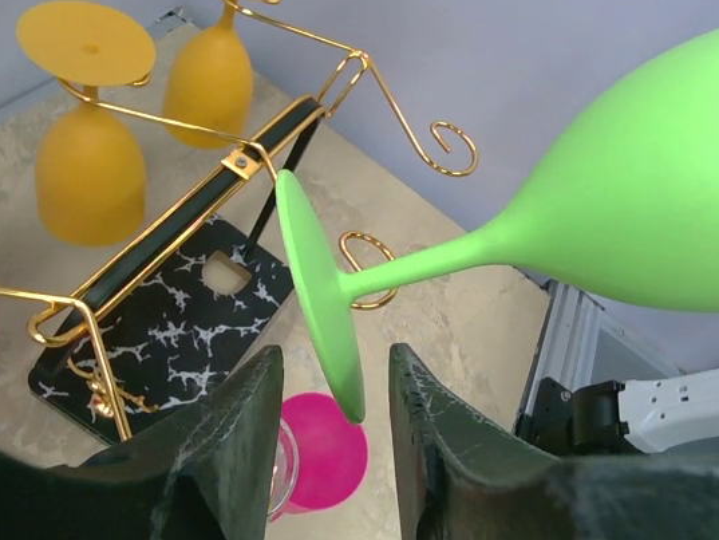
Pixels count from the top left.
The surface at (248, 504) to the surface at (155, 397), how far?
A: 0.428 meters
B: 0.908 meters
A: 0.428 meters
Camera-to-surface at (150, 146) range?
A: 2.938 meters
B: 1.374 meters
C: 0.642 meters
C: 0.642 meters
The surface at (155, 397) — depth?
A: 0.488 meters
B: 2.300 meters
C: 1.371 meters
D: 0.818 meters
A: 0.488 meters
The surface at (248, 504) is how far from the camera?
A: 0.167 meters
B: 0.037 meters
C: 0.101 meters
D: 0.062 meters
C: 0.101 meters
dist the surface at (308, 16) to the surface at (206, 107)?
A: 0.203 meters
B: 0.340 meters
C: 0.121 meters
B: 0.340 meters
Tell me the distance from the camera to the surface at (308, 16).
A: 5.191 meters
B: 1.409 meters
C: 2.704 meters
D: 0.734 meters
D: 0.734 meters
